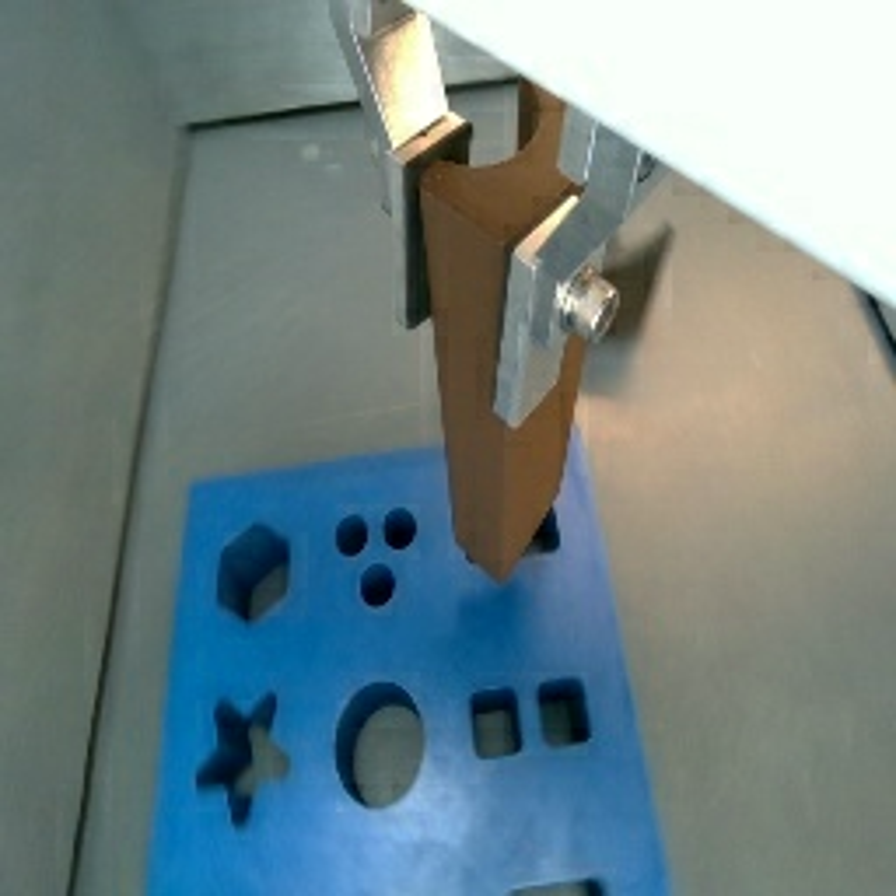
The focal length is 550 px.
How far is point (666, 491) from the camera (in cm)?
35.5
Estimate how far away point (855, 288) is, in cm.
40.6
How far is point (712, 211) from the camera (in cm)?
44.3
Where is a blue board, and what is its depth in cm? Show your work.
Location: (358, 624)
Edges: (173, 666), (624, 666)
Size in pixels = 624 - 173 = 451 px
Real size ≈ 22.8 cm
Distance = focal length * real size / size in pixels = 550 * 22.8 / 451 = 27.8 cm
